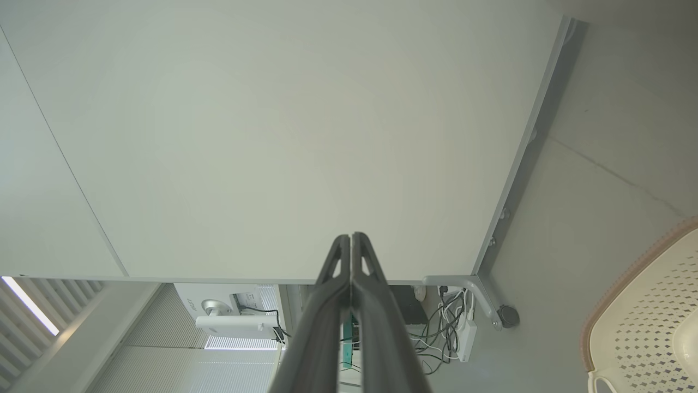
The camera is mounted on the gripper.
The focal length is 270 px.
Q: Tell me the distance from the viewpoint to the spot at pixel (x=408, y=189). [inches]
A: 28.4 in
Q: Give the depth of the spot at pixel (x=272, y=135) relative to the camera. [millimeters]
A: 639 mm
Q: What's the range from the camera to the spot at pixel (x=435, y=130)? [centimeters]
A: 64.5 cm
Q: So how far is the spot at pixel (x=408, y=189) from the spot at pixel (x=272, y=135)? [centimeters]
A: 37.2 cm
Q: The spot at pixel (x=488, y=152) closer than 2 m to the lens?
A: Yes
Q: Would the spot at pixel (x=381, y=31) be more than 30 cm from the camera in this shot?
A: Yes
